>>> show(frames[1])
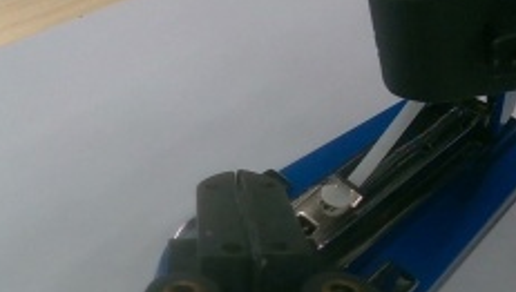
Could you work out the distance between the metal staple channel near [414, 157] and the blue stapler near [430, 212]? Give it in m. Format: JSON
{"answer_m": 0.018}
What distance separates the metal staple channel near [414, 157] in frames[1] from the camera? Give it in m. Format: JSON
{"answer_m": 0.140}
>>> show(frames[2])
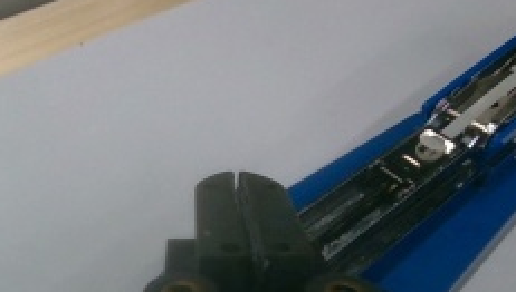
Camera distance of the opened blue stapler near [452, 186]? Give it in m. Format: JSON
{"answer_m": 0.148}
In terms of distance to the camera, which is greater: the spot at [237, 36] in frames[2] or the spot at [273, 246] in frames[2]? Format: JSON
{"answer": "spot at [237, 36] in frames[2]"}
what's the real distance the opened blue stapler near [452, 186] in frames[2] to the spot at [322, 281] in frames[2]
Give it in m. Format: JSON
{"answer_m": 0.086}
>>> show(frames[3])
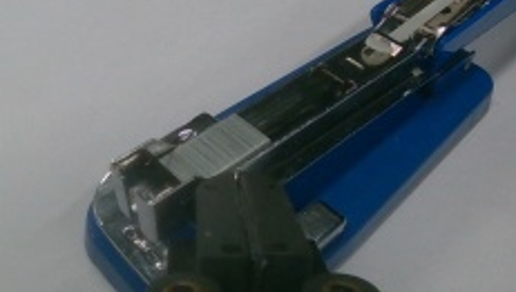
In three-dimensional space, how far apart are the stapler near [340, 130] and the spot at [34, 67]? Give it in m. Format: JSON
{"answer_m": 0.120}
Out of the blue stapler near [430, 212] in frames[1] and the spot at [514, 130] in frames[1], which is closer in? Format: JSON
{"answer": "blue stapler near [430, 212] in frames[1]"}
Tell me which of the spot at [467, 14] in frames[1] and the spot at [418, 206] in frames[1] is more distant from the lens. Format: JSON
{"answer": "spot at [418, 206] in frames[1]"}
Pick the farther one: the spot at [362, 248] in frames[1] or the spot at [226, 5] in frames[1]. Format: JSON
{"answer": "spot at [226, 5] in frames[1]"}
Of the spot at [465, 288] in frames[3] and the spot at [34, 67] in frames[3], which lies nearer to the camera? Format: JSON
{"answer": "spot at [465, 288] in frames[3]"}
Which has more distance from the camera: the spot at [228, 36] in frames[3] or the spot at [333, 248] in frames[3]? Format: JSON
{"answer": "spot at [228, 36] in frames[3]"}
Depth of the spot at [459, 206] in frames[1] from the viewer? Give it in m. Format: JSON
{"answer_m": 0.151}
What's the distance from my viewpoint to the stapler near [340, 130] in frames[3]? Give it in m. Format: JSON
{"answer_m": 0.130}
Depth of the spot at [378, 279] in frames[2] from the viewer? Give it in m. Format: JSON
{"answer_m": 0.132}
